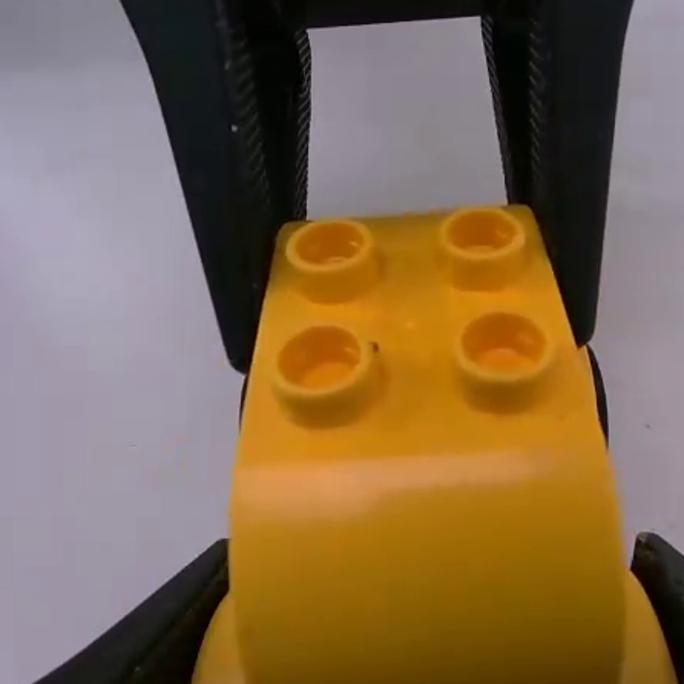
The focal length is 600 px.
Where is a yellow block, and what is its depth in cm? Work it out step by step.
Location: (425, 545)
Endpoints: (236, 467), (604, 451)
Apparent size = sqrt((604 - 236)^2 + (467 - 451)^2) = 368 px
True size: about 3.3 cm
Distance = focal length * true size / apparent size = 600 * 3.3 / 368 = 5.4 cm
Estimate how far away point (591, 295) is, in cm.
7.4
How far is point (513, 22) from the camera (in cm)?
10.2
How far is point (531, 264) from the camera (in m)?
0.071
